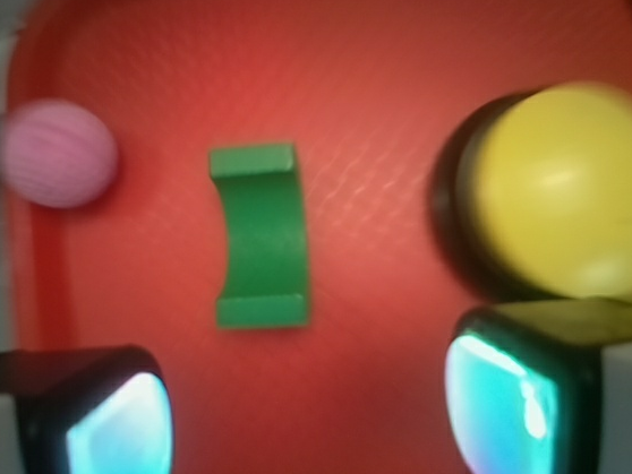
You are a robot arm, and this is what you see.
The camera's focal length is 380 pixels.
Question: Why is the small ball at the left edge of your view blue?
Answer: It isn't blue; the small ball on the left is pink.

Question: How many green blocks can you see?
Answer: I can see one green block.

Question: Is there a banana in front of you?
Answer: No, there isn't.

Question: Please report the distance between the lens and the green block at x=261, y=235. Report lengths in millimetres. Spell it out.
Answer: one hundred fifty-seven millimetres

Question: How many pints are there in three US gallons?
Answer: 24 pints

